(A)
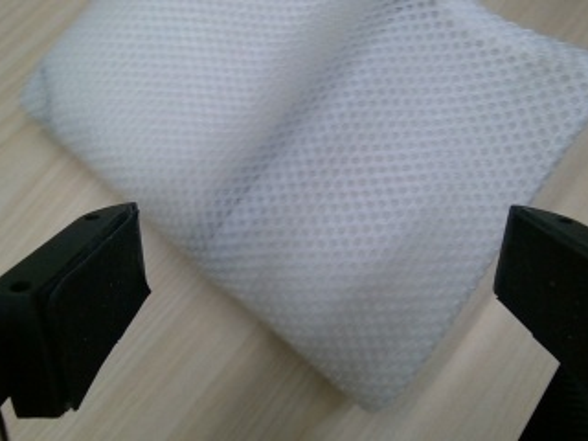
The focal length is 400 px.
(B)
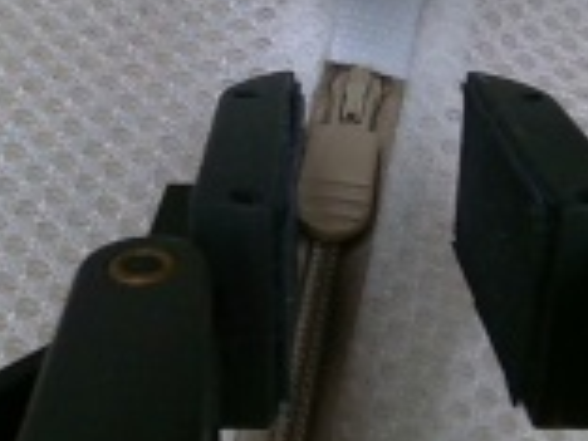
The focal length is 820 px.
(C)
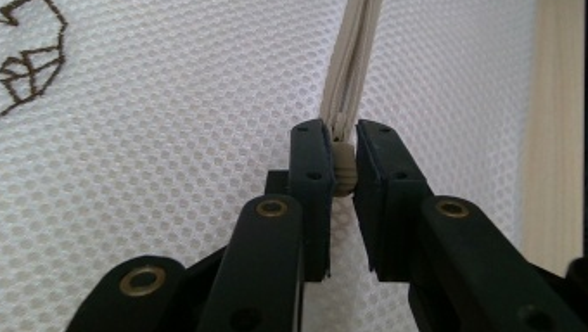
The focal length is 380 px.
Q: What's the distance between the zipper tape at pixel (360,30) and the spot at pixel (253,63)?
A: ~4.9cm
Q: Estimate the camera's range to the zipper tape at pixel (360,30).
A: ~15.7cm
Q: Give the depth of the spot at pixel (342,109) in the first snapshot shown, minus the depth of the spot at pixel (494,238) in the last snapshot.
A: 10.2cm
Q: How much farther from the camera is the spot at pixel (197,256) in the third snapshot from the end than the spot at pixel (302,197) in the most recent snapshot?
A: 7.5cm
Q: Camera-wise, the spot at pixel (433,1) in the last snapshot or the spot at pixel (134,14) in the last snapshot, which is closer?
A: the spot at pixel (134,14) in the last snapshot
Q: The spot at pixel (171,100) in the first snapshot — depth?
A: ~16.7cm
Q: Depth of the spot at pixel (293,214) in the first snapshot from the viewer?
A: ~15.3cm
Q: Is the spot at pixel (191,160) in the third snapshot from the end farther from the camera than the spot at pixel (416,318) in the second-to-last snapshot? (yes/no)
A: yes
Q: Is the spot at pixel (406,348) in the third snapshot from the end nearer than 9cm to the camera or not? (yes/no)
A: no
